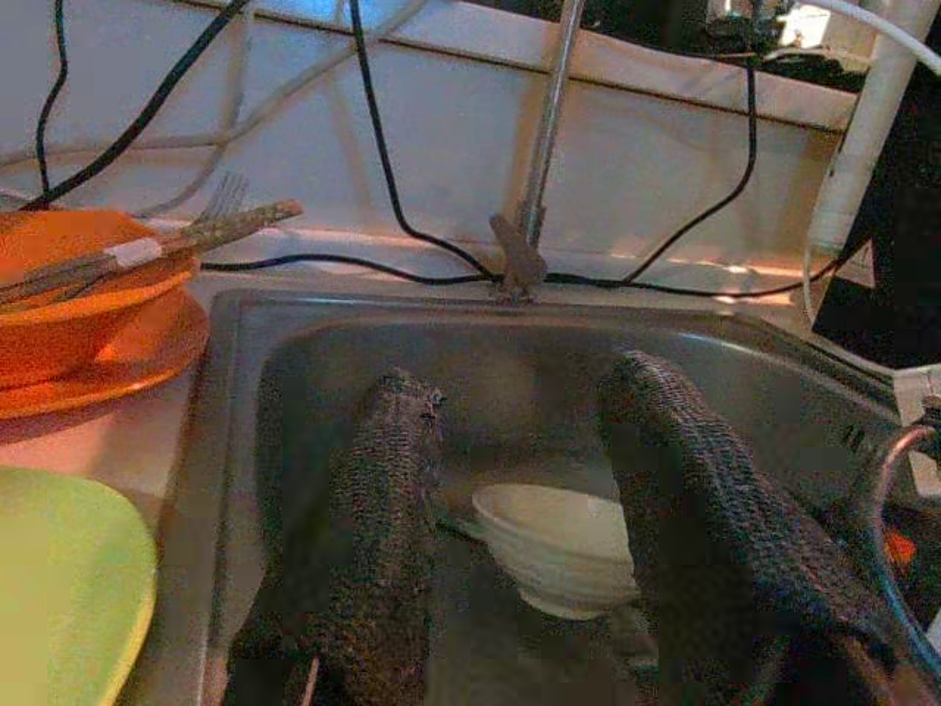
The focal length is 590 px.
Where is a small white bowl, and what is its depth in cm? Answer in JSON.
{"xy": [569, 577], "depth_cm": 39.8}
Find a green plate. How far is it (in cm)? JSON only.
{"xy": [77, 544], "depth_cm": 20.0}
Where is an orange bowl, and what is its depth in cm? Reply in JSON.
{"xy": [50, 337], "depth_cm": 26.3}
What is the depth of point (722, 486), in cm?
6.6
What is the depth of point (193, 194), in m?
0.461
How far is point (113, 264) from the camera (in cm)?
31.5
